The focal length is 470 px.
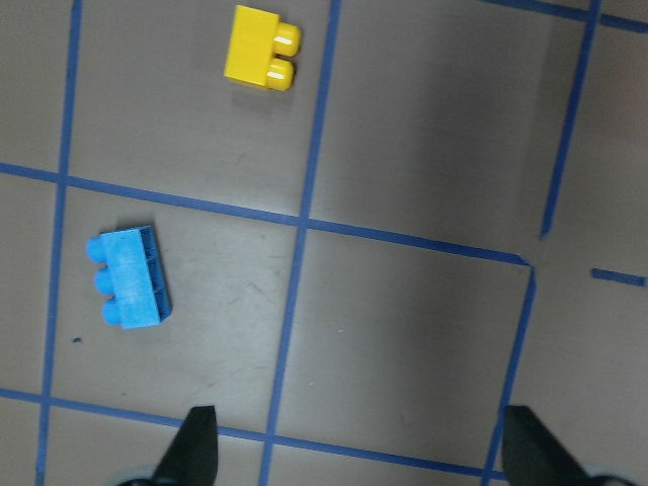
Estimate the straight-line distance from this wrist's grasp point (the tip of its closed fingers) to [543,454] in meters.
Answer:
0.060

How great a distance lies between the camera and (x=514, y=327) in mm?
489

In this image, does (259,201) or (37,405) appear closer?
(259,201)

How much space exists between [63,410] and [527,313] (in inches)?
19.73

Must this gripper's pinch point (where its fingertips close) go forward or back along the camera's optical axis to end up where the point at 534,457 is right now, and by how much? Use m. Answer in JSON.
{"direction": "back", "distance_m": 0.037}

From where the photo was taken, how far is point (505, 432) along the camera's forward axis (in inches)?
5.65

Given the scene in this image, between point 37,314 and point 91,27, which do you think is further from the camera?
point 37,314

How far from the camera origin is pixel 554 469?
0.112 metres

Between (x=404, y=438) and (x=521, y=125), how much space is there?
347 mm

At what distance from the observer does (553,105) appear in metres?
0.455

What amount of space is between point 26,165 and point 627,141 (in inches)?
23.31

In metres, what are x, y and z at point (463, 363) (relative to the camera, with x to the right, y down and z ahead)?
(0.144, 0.125, 0.495)

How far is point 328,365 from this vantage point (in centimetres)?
49.4

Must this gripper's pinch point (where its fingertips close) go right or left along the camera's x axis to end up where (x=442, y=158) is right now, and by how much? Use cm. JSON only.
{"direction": "right", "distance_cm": 10.2}

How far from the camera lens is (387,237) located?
0.474m

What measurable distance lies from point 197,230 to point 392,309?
0.214 meters

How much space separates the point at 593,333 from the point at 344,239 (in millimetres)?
280

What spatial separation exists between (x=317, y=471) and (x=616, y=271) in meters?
0.379

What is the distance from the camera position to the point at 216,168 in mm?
463

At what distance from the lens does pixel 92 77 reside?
0.450 metres

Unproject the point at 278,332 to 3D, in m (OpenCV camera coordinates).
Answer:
(-0.050, 0.091, 0.489)

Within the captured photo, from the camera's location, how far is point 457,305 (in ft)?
1.592

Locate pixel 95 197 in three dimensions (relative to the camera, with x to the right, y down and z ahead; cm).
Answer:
(-23.0, -4.7, 46.7)

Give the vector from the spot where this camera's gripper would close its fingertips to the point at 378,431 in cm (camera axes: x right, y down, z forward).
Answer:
(4.3, 14.4, 34.5)
